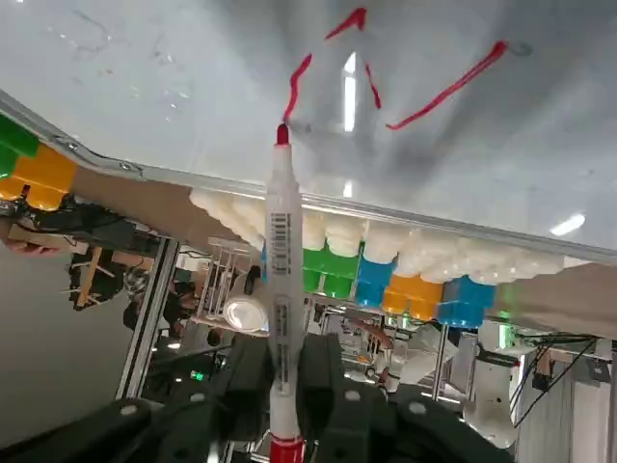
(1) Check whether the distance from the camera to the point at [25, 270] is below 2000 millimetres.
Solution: No.
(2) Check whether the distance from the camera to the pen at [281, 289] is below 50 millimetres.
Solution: No.
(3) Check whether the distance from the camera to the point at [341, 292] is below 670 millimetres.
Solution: Yes.
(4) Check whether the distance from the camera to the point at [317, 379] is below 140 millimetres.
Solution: Yes.
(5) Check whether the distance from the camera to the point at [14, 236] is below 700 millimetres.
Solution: No.
